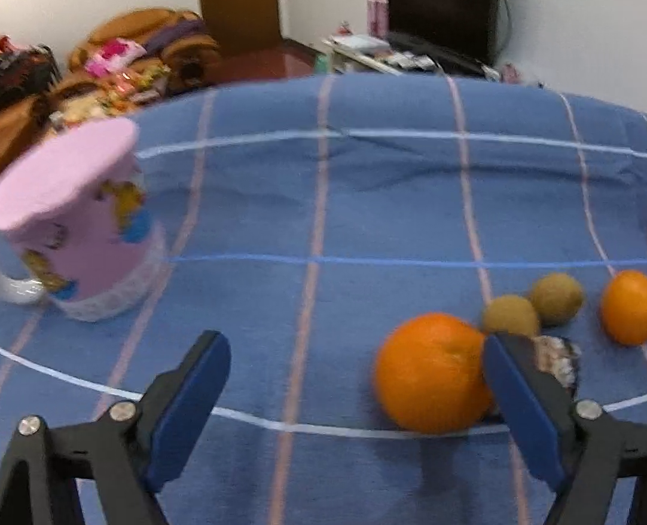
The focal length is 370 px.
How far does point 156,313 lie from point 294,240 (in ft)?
0.289

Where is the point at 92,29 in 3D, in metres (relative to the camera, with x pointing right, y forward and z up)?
(-2.482, 2.668, 2.334)

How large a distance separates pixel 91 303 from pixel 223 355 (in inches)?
4.35

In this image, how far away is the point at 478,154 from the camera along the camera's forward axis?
21.2cm

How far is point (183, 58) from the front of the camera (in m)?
2.510

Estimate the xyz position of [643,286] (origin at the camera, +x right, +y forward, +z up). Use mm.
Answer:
(157, 129, -16)

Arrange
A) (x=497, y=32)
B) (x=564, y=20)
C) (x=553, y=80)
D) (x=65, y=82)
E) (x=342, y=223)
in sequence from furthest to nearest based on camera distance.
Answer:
(x=65, y=82), (x=497, y=32), (x=553, y=80), (x=564, y=20), (x=342, y=223)

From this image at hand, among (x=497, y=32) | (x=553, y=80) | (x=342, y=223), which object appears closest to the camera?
(x=342, y=223)

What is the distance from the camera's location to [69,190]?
0.130 m

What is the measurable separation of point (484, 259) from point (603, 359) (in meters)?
0.088

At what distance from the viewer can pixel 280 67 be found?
3.132 metres

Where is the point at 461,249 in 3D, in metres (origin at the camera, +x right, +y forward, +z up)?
(0.077, 0.195, 0.006)

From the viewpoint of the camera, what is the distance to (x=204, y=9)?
10.147 ft

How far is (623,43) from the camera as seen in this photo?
73.0 centimetres

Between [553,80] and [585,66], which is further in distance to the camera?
[553,80]

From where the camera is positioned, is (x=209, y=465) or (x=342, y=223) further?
(x=342, y=223)

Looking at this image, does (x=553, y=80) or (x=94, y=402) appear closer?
(x=94, y=402)

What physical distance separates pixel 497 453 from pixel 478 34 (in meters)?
1.568

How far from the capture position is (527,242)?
194 millimetres

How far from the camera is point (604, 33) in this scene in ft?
2.558

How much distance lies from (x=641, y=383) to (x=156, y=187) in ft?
1.073

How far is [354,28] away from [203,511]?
288.2 centimetres

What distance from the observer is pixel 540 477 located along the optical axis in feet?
0.198
